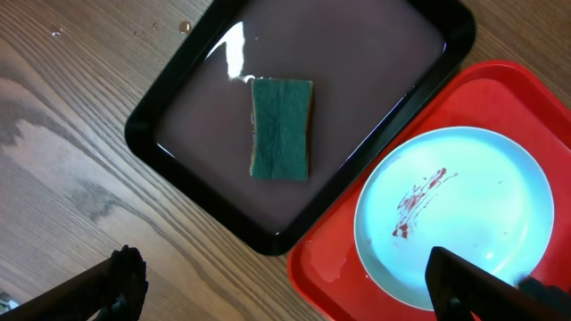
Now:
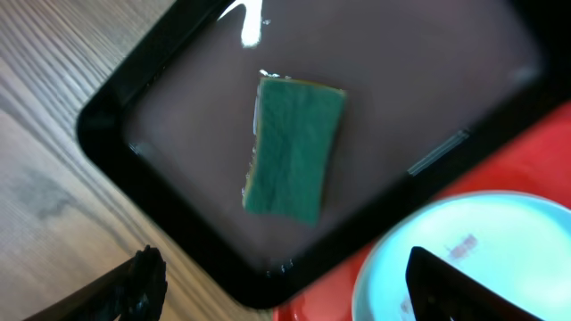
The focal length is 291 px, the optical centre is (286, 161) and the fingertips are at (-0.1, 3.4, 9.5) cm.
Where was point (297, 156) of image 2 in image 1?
[285, 130]
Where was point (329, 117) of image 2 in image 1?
[303, 99]
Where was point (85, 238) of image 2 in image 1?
[128, 230]
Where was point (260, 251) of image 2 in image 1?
[269, 215]
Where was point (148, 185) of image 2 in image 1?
[177, 172]
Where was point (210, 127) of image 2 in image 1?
[218, 124]
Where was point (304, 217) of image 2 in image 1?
[297, 175]
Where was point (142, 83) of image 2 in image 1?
[166, 97]
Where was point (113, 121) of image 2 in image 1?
[148, 126]
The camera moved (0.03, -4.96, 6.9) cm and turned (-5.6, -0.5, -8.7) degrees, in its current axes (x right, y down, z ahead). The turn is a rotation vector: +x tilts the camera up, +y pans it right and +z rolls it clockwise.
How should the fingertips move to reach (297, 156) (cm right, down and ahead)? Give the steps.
In image 1: (285, 130)
Lens distortion: small
With the camera's turn undone = (285, 130) rotated by (5.6, 0.5, 8.7) degrees = (294, 101)
Disparity in y = 101 - 156 = -55 px
Pixels from centre = 101 - 161 = -60 px
Depth = (focal length * move down - pixels from centre * move ahead) / disparity = (291 * (-4.96) - (-60) * 6.9) / (-55) = (-1443.36 - (-414)) / (-55) = -1029.36 / (-55) = 18.7 cm
Right of the camera = (x - centre x) * depth / focal length = (297 - 286) * 18.7 / 291 = 0.7 cm
Down from the camera = (y - centre y) * depth / focal length = (156 - 161) * 18.7 / 291 = -0.3 cm
Offset = (right, down, depth) - fingertips = (0.7, -0.3, 18.7) - (-0.1, 3.4, 9.5) = (0.8, -3.7, 9.2) cm
Would closing now pinch that exact spot? no
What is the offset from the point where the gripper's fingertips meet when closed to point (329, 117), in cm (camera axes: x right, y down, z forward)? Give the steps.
In image 1: (303, 99)
Lens distortion: small
With the camera's turn undone = (303, 99) rotated by (5.6, 0.5, 8.7) degrees = (318, 72)
Disparity in y = 72 - 117 = -45 px
Pixels from centre = 72 - 161 = -89 px
Depth = (focal length * move down - pixels from centre * move ahead) / disparity = (291 * (-4.96) - (-89) * 6.9) / (-45) = (-1443.36 - (-614.1)) / (-45) = -829.26 / (-45) = 18.4 cm
Right of the camera = (x - centre x) * depth / focal length = (329 - 286) * 18.4 / 291 = 2.7 cm
Down from the camera = (y - centre y) * depth / focal length = (117 - 161) * 18.4 / 291 = -2.8 cm
Offset = (right, down, depth) - fingertips = (2.7, -2.8, 18.4) - (-0.1, 3.4, 9.5) = (2.8, -6.2, 8.9) cm
Would closing now pinch that exact spot? no
